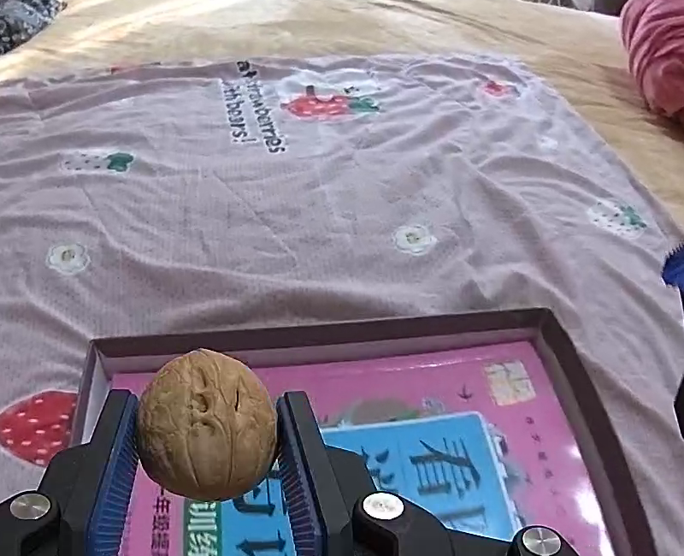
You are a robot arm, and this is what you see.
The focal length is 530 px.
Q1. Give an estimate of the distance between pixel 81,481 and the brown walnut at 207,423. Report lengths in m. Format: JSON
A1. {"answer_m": 0.03}

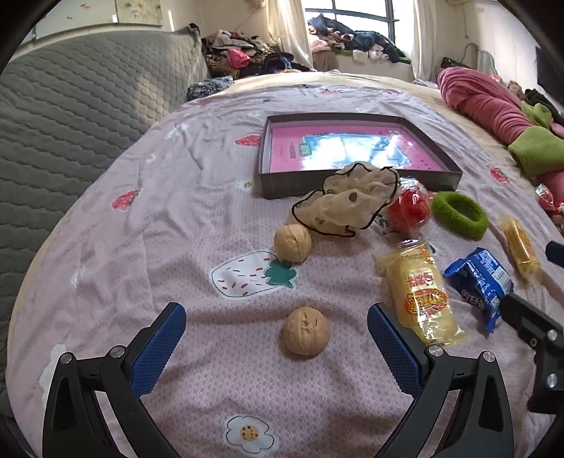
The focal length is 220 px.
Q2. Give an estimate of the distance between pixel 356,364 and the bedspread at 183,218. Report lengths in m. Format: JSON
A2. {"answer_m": 0.24}

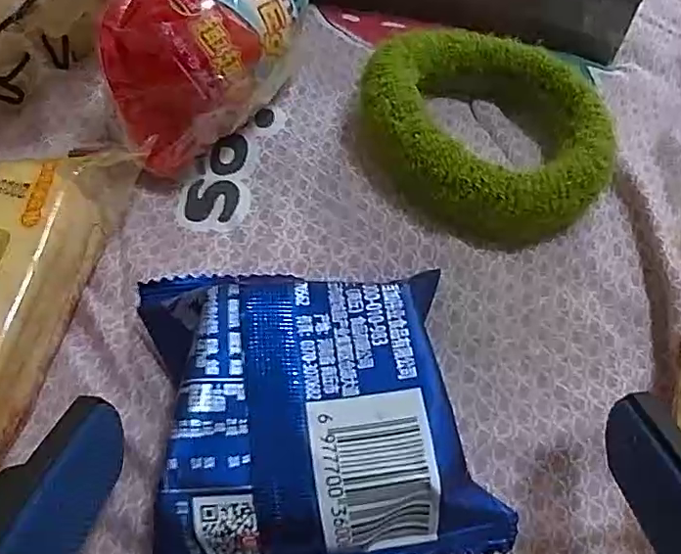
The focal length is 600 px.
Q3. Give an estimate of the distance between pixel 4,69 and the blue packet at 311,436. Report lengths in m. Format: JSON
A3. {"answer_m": 0.14}

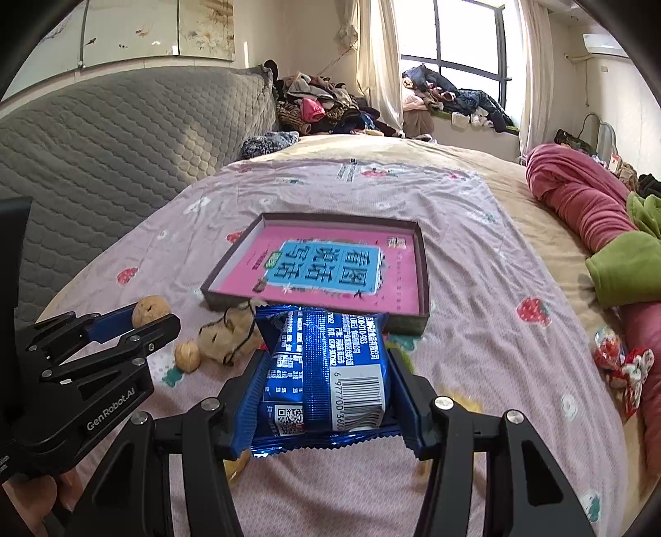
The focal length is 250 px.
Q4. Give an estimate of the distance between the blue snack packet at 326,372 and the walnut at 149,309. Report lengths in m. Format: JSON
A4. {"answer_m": 0.14}

